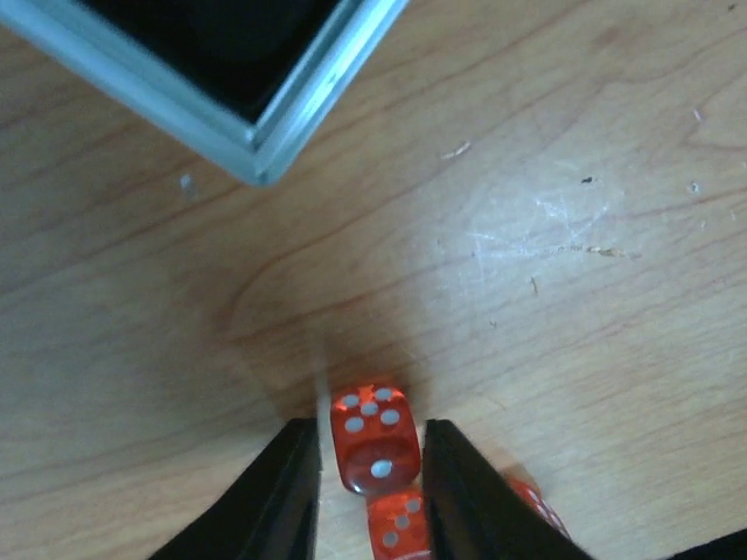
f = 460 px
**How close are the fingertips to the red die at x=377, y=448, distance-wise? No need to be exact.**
1 cm.

